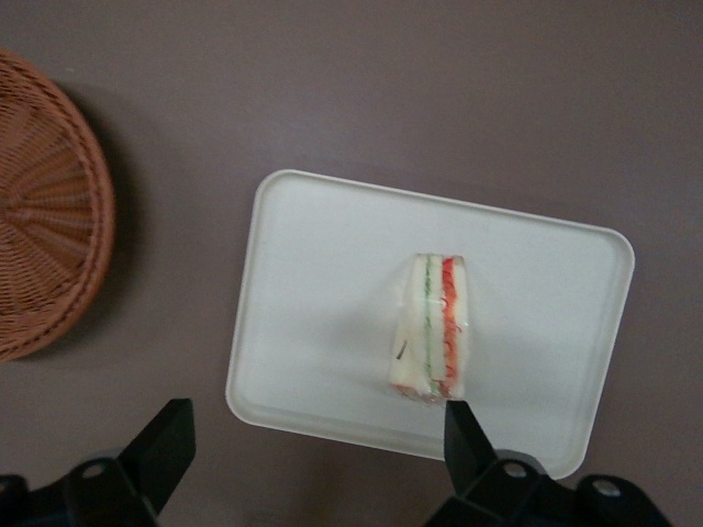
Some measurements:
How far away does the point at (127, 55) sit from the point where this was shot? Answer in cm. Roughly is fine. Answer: 42 cm
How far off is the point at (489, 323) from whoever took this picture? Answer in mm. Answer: 434 mm
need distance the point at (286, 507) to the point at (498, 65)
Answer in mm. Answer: 509 mm
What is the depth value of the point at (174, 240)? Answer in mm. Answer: 437 mm
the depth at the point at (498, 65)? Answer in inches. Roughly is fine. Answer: 16 in
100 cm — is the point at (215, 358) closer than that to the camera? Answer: Yes
